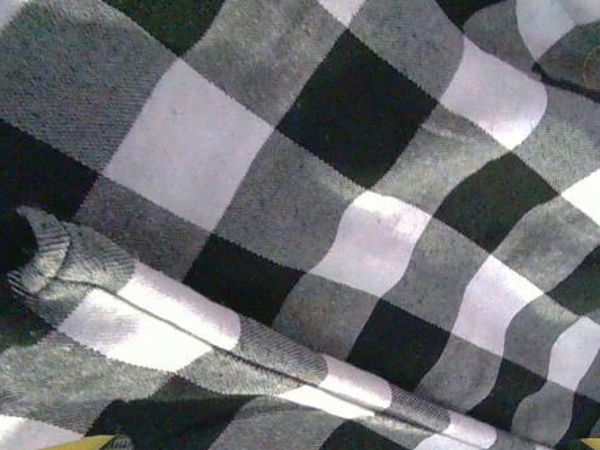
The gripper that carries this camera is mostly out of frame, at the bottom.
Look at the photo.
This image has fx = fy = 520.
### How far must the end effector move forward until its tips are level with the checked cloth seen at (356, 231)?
The fingertips would draw level with the checked cloth seen at (356, 231) after a forward move of 10.7cm.

